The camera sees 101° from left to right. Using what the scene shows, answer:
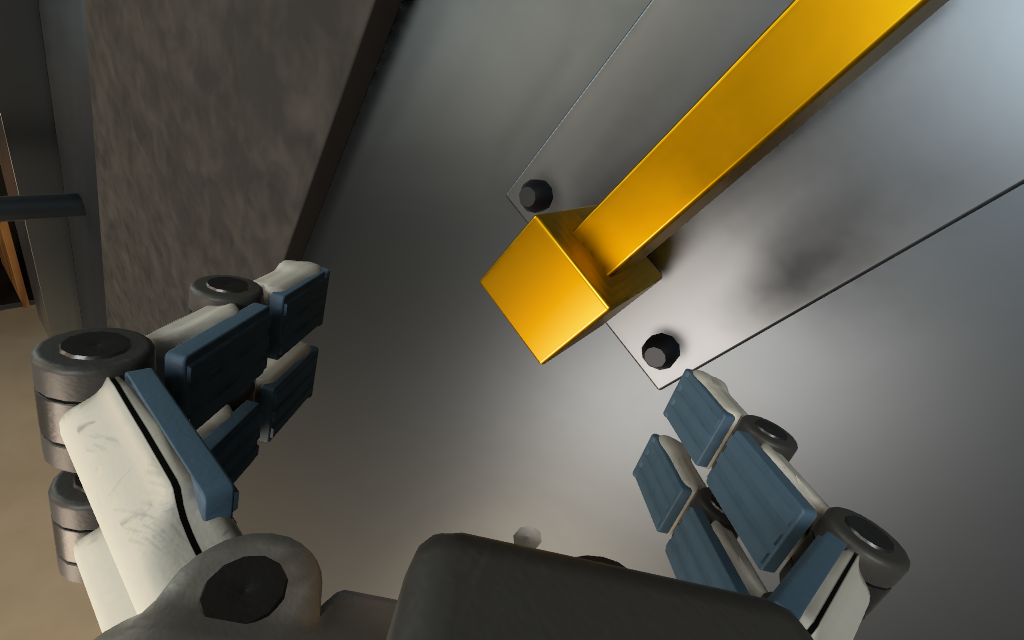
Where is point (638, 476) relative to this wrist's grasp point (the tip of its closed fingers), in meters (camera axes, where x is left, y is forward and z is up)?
(-0.052, 0.008, -0.036)

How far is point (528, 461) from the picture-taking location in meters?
0.399

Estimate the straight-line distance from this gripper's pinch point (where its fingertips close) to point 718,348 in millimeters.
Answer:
143

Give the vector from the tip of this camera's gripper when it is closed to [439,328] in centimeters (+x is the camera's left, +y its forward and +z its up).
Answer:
(6.6, 27.3, 1.3)

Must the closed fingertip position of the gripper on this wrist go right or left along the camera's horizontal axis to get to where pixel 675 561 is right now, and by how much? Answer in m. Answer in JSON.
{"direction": "right", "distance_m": 0.053}

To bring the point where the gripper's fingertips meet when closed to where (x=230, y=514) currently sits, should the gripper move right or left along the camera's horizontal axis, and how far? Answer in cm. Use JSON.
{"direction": "left", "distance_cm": 3.3}

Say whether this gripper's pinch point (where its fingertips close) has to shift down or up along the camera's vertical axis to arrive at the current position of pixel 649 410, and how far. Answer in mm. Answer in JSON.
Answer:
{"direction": "down", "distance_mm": 45}

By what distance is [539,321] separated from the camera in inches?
7.96

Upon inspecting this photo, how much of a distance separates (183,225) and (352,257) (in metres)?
0.409

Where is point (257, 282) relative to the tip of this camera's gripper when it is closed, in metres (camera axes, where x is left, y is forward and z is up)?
(0.060, -0.038, 0.031)

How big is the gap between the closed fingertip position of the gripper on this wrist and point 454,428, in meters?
0.322

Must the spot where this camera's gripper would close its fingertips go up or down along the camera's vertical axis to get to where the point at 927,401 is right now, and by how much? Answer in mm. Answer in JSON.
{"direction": "down", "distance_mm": 20}

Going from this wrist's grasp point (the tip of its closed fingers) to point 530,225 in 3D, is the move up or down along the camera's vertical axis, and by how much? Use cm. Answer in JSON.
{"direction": "up", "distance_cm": 6.3}

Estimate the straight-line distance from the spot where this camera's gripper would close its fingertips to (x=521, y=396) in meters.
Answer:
0.238

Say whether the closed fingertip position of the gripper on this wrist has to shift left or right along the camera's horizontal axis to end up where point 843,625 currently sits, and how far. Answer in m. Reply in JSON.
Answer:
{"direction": "right", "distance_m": 0.060}

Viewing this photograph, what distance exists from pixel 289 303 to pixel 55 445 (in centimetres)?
5.0

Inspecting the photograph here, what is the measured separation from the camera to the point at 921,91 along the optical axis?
0.161 m

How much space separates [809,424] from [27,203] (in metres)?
1.611

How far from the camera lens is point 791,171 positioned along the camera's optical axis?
0.190 meters

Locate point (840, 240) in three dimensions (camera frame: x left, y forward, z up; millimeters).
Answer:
(-144, 187, 35)
